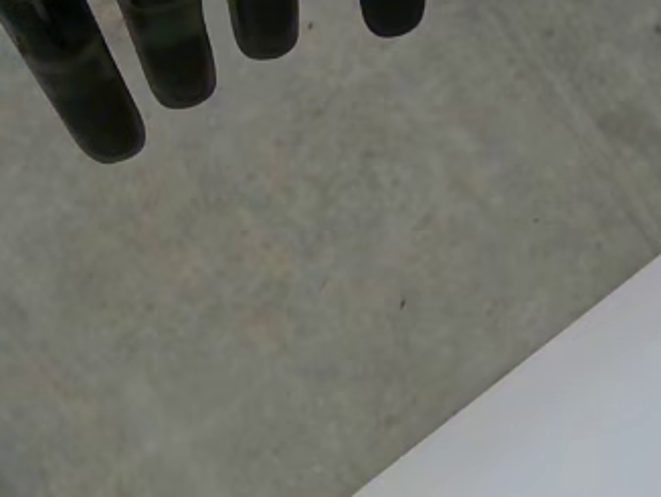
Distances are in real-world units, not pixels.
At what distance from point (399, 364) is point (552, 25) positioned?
0.30 meters

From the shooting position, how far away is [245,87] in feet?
2.11

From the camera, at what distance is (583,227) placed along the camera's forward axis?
649 mm

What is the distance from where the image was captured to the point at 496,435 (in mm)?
527

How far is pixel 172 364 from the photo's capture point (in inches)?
25.11

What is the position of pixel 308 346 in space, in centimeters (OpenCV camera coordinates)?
(-1.7, 8.0, 64.1)

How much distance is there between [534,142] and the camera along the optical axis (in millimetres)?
648

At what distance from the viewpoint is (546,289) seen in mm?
647

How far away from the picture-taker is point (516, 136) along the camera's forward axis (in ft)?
2.13

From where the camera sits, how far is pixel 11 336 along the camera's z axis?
2.083 feet

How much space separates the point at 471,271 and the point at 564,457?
0.792ft

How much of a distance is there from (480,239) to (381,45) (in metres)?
0.17

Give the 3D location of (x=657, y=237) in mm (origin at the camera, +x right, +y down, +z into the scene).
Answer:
(277, -10, 649)

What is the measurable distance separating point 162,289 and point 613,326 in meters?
0.35

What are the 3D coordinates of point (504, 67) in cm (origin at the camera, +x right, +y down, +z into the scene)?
(14.2, -14.6, 64.9)

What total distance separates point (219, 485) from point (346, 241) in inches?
8.76

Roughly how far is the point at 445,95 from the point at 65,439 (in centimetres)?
40.6

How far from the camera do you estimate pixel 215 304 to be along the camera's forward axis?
0.64m
